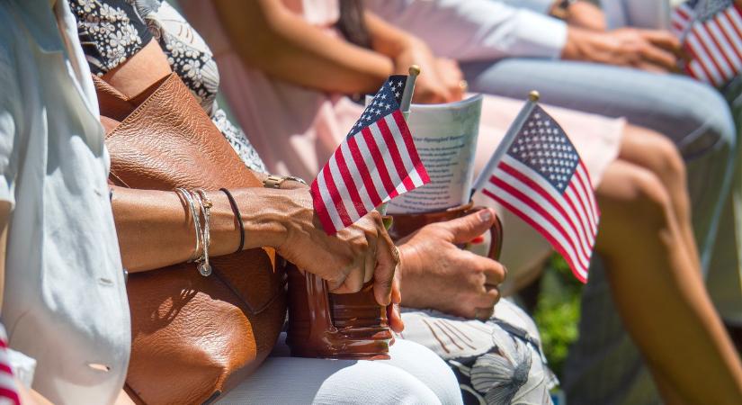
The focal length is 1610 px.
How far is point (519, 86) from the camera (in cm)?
222.3
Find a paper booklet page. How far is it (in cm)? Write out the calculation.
Pixel: (442, 155)
Edge pixels: (425, 211), (458, 102)
Size in pixels = sqrt((458 - 425)**2 + (211 - 102)**2) = 114 px
Real size ~ 11.6 cm
Depth = focal length * real size / size in pixels = 1610 * 11.6 / 114 = 163.8 cm
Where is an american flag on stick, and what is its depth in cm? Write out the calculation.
Pixel: (544, 185)
Edge pixels: (514, 122), (585, 281)
Size in pixels = sqrt((585 - 514)**2 + (281 - 122)**2) = 174 px
Real size ~ 18.8 cm
Depth = focal length * real size / size in pixels = 1610 * 18.8 / 174 = 174.0 cm
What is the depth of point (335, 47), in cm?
198.0
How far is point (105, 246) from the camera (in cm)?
124.6
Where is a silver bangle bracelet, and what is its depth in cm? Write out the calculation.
Pixel: (206, 231)
Edge pixels: (201, 189), (206, 276)
Size in pixels = sqrt((206 - 201)**2 + (276 - 189)**2) = 87 px
Real size ~ 7.2 cm
Depth = focal length * real size / size in pixels = 1610 * 7.2 / 87 = 133.2 cm
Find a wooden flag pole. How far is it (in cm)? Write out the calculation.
Pixel: (405, 113)
Edge pixels: (387, 227), (414, 65)
Size in pixels = sqrt((414 - 387)**2 + (227 - 65)**2) = 164 px
Real size ~ 14.9 cm
Depth = focal length * real size / size in pixels = 1610 * 14.9 / 164 = 146.3 cm
